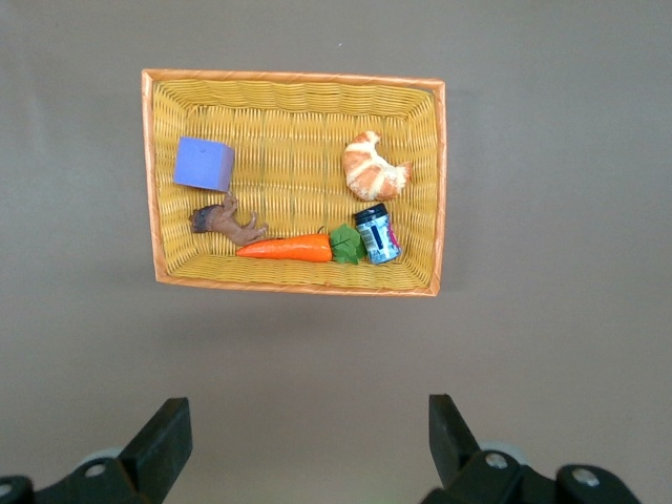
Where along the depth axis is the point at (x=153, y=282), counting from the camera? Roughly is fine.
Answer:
63 centimeters.
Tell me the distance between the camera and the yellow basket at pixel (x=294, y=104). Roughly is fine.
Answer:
57 centimeters.
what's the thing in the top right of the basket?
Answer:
It's a croissant.
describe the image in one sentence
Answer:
A wicker basket on a plain grey surface holds several small items, including a toy carrot and a blue block, with two black gripper fingers at the bottom of the frame.
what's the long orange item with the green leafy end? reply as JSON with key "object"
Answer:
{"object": "carrot"}
